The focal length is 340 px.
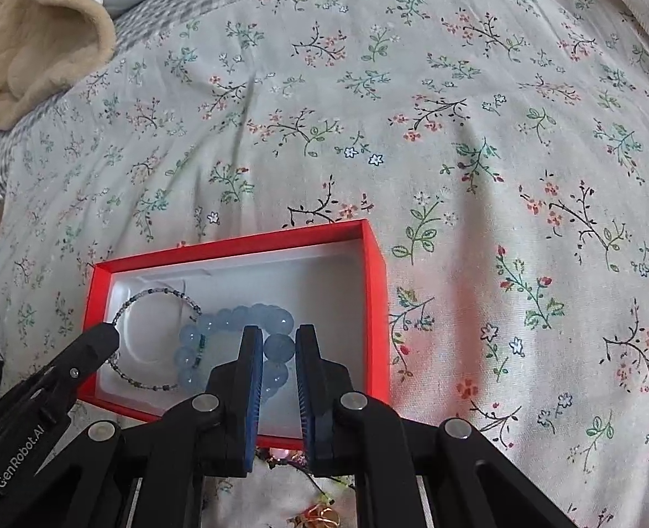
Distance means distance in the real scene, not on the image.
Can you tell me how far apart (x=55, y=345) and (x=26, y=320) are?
79mm

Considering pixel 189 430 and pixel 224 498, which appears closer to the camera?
pixel 189 430

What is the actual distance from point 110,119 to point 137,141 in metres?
0.085

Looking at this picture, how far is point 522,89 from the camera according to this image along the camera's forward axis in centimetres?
20.7

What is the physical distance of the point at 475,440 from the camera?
0.068 meters

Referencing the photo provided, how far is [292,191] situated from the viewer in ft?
0.738

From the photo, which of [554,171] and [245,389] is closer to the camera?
[245,389]

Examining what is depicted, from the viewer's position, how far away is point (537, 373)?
14.9 centimetres

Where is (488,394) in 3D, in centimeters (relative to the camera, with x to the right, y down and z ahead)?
(8.5, 6.6, 14.9)

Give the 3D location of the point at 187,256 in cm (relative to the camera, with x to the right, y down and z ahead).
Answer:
(-7.5, -0.4, 17.6)

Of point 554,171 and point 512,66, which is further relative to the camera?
point 512,66

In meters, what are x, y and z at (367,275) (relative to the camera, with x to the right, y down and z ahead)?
(0.017, 0.005, 0.132)

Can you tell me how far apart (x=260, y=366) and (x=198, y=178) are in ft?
0.663

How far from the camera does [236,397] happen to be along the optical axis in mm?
83

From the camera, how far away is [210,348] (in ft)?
0.537

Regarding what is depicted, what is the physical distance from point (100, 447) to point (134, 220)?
0.815 ft

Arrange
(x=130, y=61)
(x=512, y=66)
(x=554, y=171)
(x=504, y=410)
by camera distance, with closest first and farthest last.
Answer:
1. (x=504, y=410)
2. (x=554, y=171)
3. (x=512, y=66)
4. (x=130, y=61)

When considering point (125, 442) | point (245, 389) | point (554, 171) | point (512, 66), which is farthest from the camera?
point (512, 66)

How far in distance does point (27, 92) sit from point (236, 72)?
566 millimetres

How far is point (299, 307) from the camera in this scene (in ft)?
0.513

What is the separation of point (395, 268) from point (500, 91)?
0.538 ft

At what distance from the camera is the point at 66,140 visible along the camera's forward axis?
39.1 cm

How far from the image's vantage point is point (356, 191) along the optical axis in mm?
213
